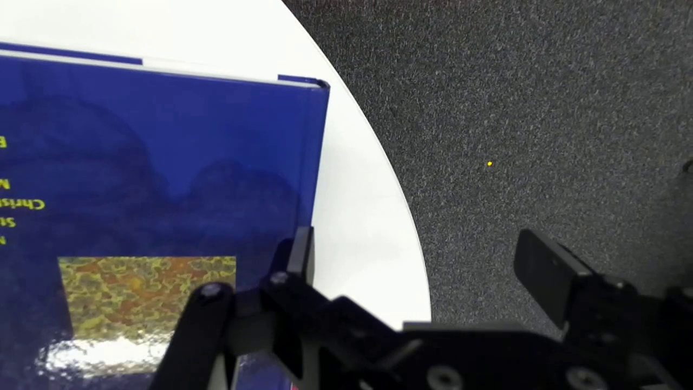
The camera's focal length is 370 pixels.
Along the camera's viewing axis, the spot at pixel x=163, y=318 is 7.3 inches out.
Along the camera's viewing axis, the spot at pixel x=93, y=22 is 9.3 inches out.
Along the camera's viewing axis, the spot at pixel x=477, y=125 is 44.9 inches out.
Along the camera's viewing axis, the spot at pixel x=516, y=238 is 54.4 inches out.
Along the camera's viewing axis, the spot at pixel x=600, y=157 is 51.0 inches out.
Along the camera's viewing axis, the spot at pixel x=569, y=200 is 53.3 inches out.
